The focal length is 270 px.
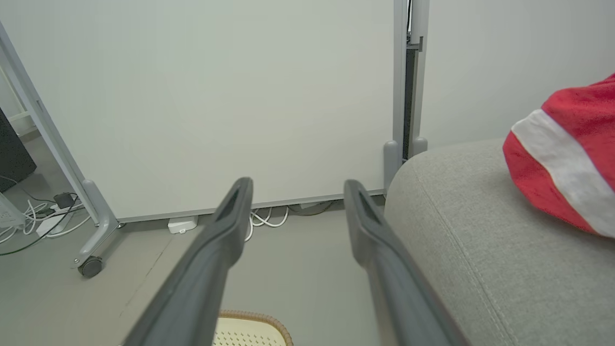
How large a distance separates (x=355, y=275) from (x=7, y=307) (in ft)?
3.386

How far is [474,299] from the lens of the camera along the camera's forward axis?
24.4cm

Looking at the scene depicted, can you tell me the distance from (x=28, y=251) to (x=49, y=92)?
678 mm

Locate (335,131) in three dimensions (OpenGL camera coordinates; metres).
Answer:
(0.075, 0.115, -0.747)

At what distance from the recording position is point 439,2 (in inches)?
23.36

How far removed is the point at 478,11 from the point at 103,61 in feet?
3.023

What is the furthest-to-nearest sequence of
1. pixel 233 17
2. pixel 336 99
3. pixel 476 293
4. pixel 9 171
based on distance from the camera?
1. pixel 9 171
2. pixel 336 99
3. pixel 233 17
4. pixel 476 293

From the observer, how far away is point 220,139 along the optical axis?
2.487ft

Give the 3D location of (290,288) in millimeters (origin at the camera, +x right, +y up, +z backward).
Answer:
(-44, -295, -673)

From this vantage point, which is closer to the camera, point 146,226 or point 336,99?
point 336,99

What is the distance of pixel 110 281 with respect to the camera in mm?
760

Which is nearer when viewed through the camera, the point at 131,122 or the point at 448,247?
the point at 448,247

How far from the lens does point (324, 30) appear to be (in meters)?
0.619

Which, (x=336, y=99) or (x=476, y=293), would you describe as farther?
(x=336, y=99)

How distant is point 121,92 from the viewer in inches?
27.16

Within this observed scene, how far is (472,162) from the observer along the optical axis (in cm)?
39.6

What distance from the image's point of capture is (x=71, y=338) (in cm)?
60.8

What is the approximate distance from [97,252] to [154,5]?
805mm

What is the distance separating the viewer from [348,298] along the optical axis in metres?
0.630

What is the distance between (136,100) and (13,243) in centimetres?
92.9

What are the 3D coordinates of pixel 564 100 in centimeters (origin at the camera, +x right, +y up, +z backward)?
(24.7, 7.0, -25.0)

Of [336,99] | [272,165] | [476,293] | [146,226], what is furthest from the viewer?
[146,226]

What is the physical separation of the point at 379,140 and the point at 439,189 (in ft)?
1.336
